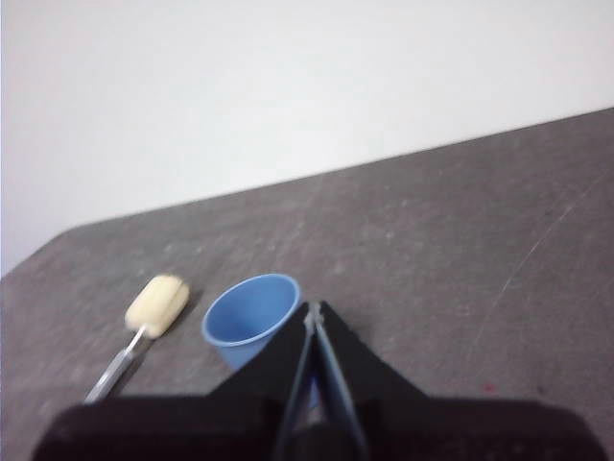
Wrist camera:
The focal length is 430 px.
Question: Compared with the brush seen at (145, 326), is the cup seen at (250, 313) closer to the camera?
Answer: Yes.

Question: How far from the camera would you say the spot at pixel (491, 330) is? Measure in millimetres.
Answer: Its depth is about 384 millimetres.

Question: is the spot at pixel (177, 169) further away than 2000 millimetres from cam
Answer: No.

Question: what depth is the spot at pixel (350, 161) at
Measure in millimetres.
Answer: The camera is 807 millimetres from the spot at pixel (350, 161).

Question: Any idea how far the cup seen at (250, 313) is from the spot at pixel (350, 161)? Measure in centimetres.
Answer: I'd say 48.2 centimetres.

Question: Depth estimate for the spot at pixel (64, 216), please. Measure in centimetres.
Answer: Depth: 101.7 centimetres.

